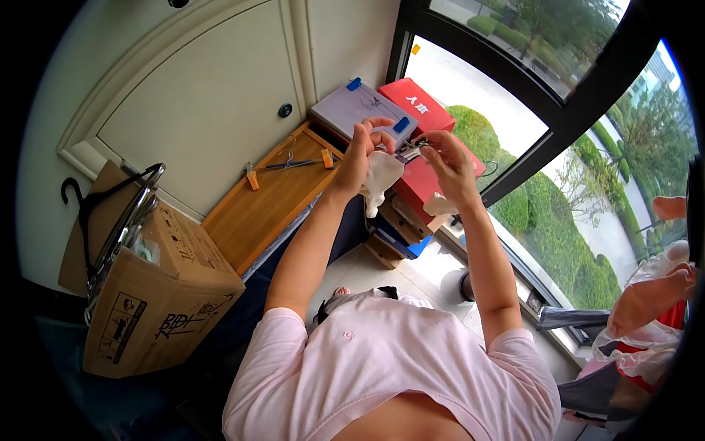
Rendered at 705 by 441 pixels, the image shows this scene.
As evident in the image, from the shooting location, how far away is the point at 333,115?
65.8 centimetres

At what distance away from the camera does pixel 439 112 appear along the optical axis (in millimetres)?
751

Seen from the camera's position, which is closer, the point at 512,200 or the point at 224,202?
the point at 224,202

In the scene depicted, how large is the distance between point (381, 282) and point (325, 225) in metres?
1.057

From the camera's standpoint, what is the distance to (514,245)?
3.938 ft

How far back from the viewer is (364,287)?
1296 millimetres

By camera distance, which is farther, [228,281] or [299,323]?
[228,281]

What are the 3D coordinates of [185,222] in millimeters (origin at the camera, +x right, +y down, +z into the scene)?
(-433, 28, 437)

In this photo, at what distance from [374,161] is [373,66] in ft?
2.218

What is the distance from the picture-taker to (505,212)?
3.951 meters

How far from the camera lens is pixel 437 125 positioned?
73.6 cm

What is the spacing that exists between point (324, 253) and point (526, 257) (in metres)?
1.428

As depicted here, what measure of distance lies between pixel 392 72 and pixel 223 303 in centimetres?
104.5

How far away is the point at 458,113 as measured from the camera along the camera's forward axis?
353.6 centimetres

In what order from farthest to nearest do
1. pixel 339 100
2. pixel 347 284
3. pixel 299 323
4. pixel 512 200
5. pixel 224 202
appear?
pixel 512 200
pixel 347 284
pixel 339 100
pixel 224 202
pixel 299 323

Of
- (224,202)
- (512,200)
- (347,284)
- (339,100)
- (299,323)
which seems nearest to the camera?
(299,323)

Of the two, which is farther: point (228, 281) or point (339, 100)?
point (339, 100)

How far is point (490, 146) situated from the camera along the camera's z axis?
348.4cm

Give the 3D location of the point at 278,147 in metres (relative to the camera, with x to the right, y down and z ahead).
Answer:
(-0.252, -0.196, 0.649)

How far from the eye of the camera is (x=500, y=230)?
4.026 feet

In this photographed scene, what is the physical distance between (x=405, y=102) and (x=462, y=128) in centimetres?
321.4

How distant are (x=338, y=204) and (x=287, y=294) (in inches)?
6.10

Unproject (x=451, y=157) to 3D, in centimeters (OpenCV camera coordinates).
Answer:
(12.3, -7.2, 28.2)
